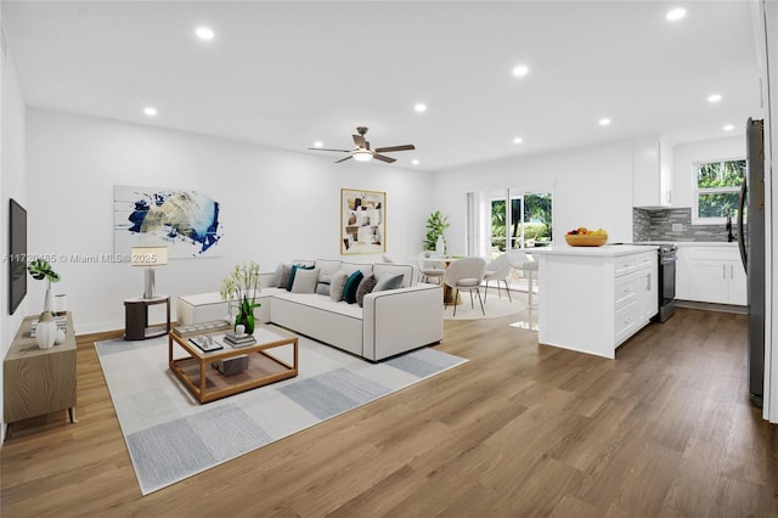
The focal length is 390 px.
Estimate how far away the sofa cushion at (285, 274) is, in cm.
559.8
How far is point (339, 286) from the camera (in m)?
4.529
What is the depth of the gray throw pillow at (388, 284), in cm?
392.6
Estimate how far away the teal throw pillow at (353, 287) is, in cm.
432.4
